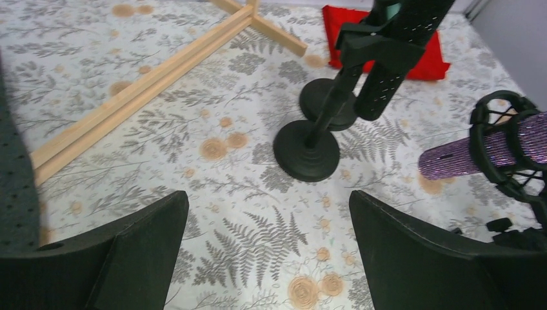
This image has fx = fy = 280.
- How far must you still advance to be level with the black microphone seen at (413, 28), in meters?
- 0.166 meters
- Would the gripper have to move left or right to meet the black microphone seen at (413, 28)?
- right
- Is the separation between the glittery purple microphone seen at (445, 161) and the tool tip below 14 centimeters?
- no
